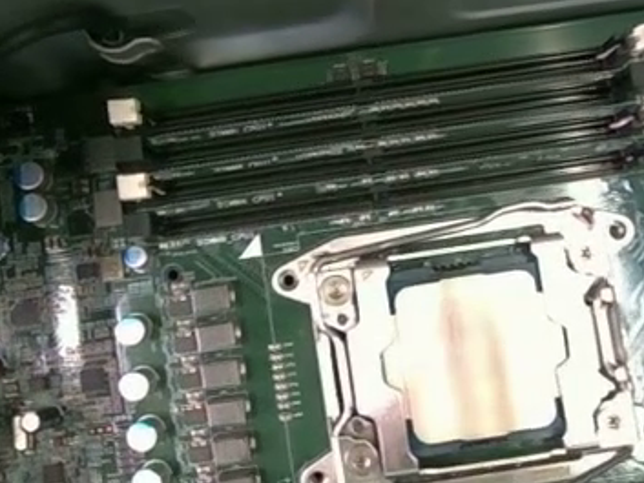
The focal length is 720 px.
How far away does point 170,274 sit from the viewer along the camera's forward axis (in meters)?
0.202

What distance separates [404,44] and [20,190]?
116mm

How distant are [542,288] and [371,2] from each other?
3.53 inches

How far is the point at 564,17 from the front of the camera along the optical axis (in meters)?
0.207

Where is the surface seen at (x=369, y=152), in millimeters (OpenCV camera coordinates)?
(13, -25, 203)

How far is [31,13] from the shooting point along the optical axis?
16.1 cm

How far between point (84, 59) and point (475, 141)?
0.356ft

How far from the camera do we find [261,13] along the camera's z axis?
0.184 metres

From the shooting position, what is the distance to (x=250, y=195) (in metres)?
0.203

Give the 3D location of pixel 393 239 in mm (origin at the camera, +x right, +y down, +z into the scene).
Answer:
(20, -1, 201)

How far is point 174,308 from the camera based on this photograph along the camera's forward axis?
20.1cm

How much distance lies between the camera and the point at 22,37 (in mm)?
165

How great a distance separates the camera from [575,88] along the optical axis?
0.666 feet

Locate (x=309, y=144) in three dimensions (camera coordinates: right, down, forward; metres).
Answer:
(-0.004, -0.027, 0.203)

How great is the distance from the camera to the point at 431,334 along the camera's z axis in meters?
0.197

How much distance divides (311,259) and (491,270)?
50 millimetres

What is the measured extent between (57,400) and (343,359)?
0.080m

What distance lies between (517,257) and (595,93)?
0.052 metres
